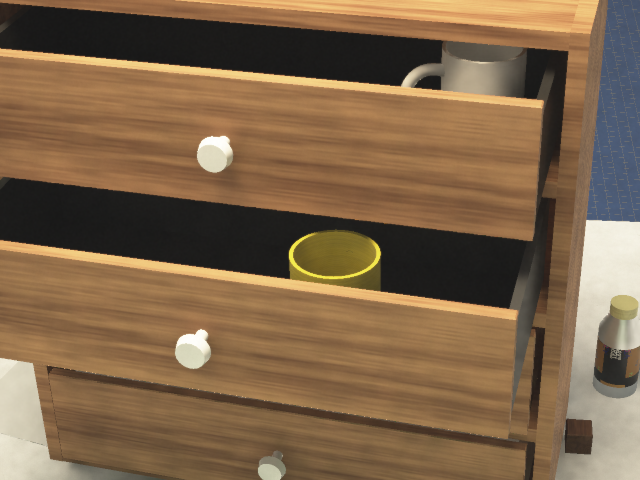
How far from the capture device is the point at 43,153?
104.0cm

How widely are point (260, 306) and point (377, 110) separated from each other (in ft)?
0.562

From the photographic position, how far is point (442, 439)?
1.194 meters

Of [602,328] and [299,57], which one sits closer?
[299,57]

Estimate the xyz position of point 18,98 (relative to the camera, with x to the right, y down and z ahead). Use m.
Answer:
(-0.240, -0.113, 1.018)

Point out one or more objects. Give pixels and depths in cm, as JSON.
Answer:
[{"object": "block", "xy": [578, 436], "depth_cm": 134.7}]

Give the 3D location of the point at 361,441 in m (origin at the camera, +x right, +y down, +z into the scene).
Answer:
(0.040, 0.193, 1.223)

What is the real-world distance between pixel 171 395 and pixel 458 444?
286 mm

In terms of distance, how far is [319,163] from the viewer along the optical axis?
97.3 centimetres

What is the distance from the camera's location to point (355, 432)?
3.999ft

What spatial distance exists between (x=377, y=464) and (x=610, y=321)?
33.9cm

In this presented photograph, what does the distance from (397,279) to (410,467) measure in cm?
19.7

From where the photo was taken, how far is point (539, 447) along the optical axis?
1.182m

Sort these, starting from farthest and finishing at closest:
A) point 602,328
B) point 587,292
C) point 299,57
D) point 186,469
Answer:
point 587,292
point 602,328
point 186,469
point 299,57

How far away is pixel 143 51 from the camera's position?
4.015ft

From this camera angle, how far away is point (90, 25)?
122.5 cm

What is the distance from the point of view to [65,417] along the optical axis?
1.316 metres

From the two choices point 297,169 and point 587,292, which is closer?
point 297,169
